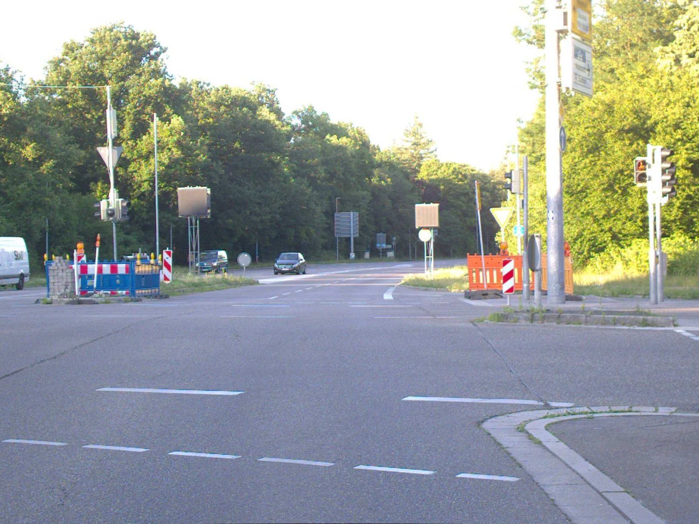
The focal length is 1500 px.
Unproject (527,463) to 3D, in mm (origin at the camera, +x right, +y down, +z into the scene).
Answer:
(1182, 1327, 9965)

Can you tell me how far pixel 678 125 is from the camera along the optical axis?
60.7 m

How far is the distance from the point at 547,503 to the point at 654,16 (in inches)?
2753

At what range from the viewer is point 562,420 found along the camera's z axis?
39.5ft

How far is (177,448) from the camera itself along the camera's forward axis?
34.6 ft

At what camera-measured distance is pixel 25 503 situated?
842cm

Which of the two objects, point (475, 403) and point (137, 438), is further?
point (475, 403)

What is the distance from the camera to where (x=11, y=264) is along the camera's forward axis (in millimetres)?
70489

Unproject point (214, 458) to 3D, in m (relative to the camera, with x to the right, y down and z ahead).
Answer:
(-0.90, 1.30, 9.96)

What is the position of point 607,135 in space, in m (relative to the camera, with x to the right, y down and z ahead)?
(10.64, -5.19, 61.91)

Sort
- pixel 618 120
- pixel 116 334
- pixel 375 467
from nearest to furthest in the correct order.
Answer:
pixel 375 467 → pixel 116 334 → pixel 618 120

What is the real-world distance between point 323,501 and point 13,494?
180 cm

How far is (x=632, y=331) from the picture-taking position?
71.1 ft

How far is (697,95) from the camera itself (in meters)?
62.3

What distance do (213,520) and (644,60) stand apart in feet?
239

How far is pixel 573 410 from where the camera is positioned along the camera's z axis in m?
12.6

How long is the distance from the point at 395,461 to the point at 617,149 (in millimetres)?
52936

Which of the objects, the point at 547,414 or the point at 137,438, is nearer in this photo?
the point at 137,438

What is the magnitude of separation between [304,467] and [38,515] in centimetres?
206

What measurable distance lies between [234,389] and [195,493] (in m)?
5.77

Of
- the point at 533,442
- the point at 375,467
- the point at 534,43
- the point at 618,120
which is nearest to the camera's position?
the point at 375,467

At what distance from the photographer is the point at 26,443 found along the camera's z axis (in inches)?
425

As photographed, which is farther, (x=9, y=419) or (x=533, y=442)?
(x=9, y=419)
